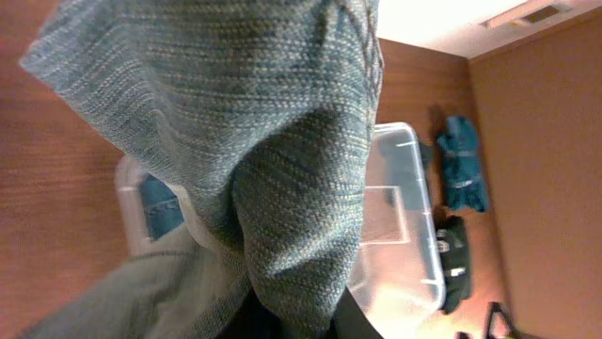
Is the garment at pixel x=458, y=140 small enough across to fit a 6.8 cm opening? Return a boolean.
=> False
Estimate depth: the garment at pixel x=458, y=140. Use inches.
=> 28.1 in
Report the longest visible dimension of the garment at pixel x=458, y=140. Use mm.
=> 219 mm
